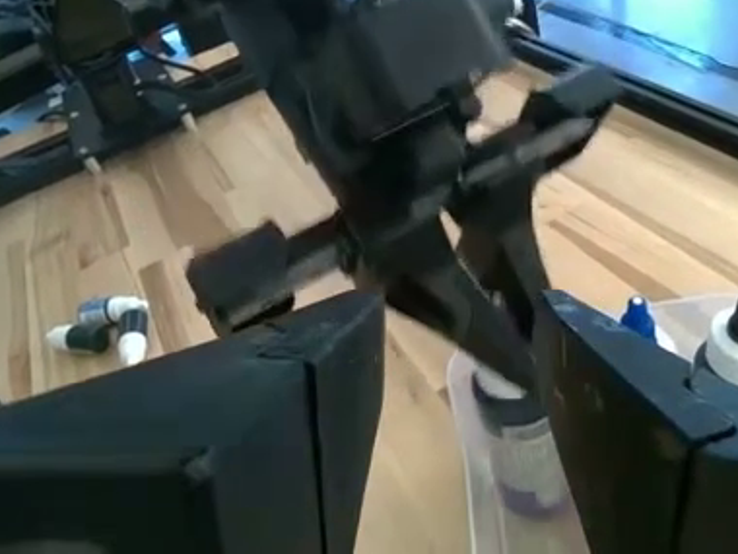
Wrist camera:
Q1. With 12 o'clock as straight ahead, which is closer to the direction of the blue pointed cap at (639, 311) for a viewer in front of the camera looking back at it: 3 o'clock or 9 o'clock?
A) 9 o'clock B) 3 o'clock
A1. A

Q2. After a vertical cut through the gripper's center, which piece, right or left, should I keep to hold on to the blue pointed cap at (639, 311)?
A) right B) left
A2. A

